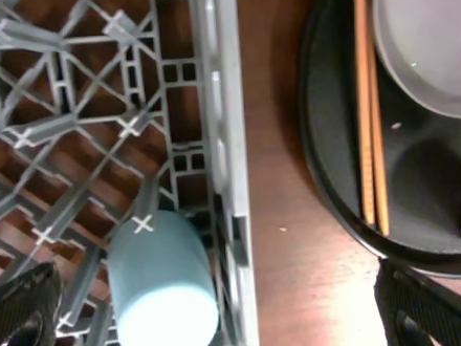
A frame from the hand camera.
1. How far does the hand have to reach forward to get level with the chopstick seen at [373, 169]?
About 0.189 meters, forward only.
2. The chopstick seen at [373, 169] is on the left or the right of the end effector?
Going by the photo, right.
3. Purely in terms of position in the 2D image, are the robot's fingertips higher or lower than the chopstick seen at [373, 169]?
The robot's fingertips are lower in the 2D image.
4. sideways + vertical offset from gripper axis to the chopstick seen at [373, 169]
It's 0.132 meters right and 0.066 meters down.
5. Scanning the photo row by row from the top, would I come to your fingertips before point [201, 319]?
Yes.
